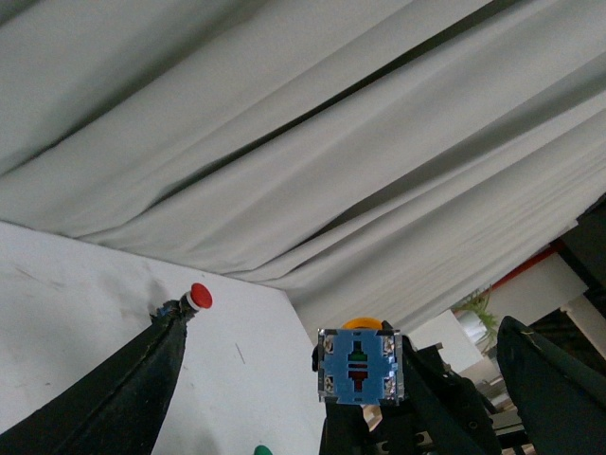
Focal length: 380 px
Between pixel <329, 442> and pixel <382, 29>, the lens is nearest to pixel <329, 442>.
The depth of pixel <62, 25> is 23.3cm.
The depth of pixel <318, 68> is 35.1cm.
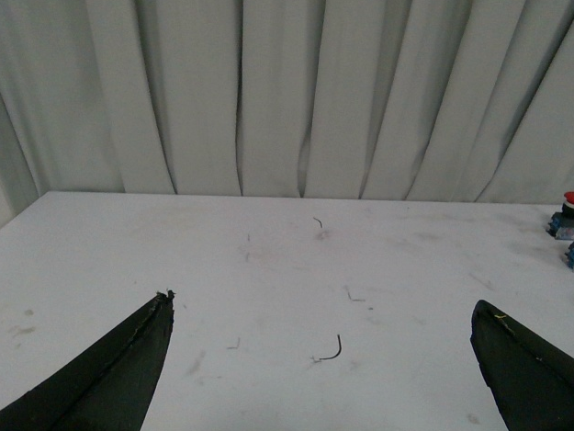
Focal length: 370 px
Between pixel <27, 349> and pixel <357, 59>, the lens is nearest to pixel <27, 349>.
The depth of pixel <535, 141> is 63.2cm.
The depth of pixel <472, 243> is 59.5cm.
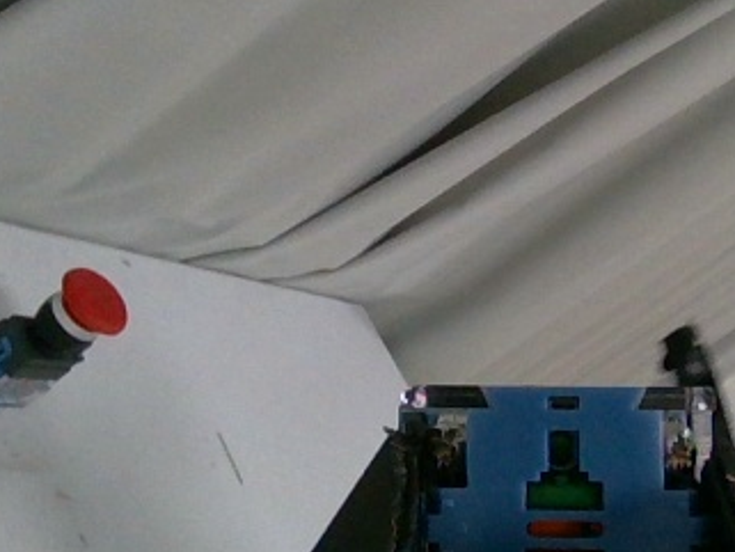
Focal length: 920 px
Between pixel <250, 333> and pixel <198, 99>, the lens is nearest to pixel <198, 99>.
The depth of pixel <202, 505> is 57.0cm.
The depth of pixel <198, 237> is 67.6cm.
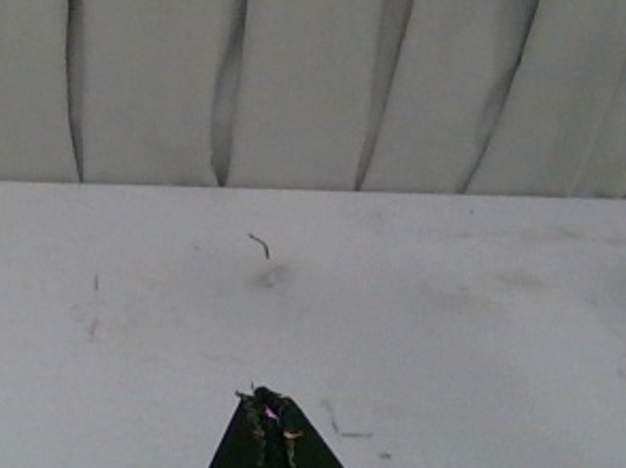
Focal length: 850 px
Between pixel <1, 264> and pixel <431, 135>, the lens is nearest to pixel <1, 264>.
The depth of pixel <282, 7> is 58.6cm.
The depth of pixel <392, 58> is 63.8cm.
